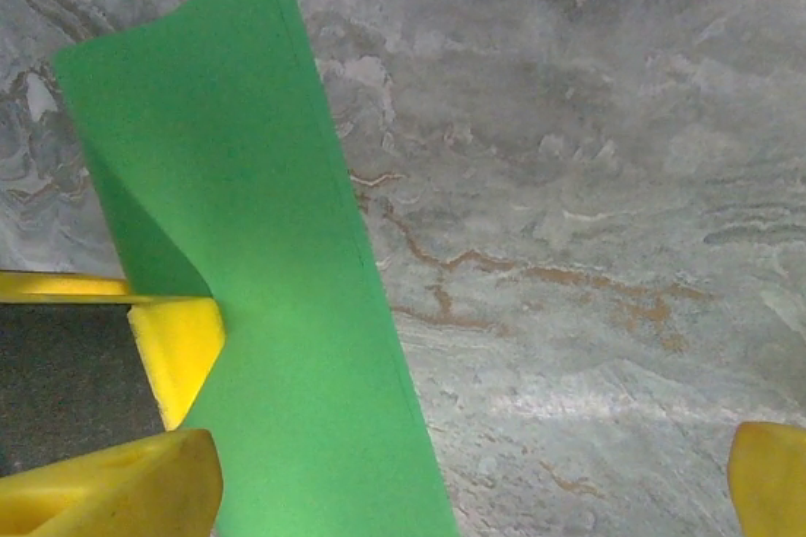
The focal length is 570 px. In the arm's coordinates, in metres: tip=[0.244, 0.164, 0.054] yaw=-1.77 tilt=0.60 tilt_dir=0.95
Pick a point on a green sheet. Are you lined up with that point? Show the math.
Green sheet: pixel (199, 107)
Where the gripper would land if lowered vertically: (571, 363)
Gap right in the image: about -0.118 m
Gap up in the image: about 0.060 m
Image right, in the arm's axes = (cos(yaw), sin(yaw)) = (cos(-1.77), sin(-1.77)) = (-0.198, -0.980)
Image up, in the arm's axes = (-sin(yaw), cos(yaw)) = (0.980, -0.198)
Move = gap right * image right + gap up * image up = -0.118 * (-0.198, -0.980) + 0.060 * (0.980, -0.198) = (0.082, 0.104) m
Target = tip + move = (0.244, 0.164) + (0.082, 0.104) = (0.326, 0.268) m
Length of the move = sqrt(0.082^2 + 0.104^2) = 0.132 m
Lined up (within 0.02 m)? 0.132 >= 0.02, so no
